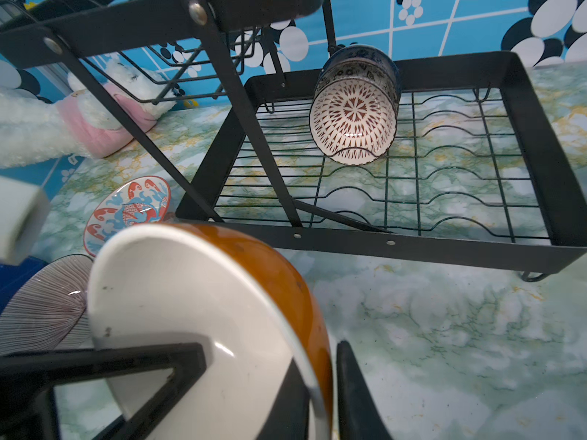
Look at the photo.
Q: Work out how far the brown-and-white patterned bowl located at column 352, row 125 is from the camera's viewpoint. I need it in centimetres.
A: 34.2
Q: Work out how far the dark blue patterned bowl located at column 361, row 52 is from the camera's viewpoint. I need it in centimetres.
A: 31.4
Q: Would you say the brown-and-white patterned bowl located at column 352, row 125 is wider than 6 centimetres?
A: Yes
